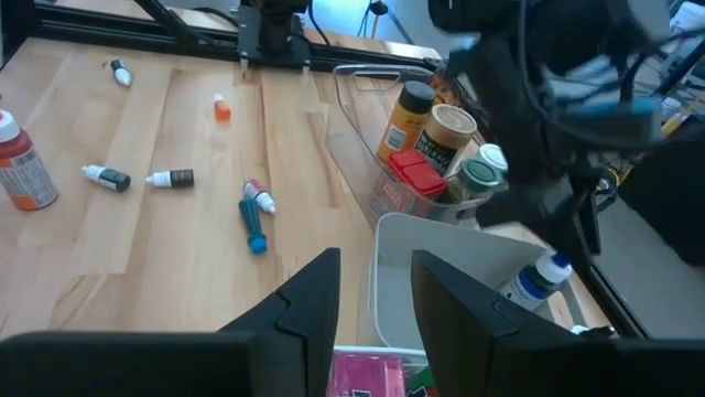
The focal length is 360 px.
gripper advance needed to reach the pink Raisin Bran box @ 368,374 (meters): 0.054
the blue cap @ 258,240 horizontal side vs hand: left
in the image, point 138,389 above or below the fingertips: below
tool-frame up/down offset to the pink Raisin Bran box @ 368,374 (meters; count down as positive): 0.102
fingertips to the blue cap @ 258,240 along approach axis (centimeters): 23.0
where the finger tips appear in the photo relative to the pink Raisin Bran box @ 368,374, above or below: above
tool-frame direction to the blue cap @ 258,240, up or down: down
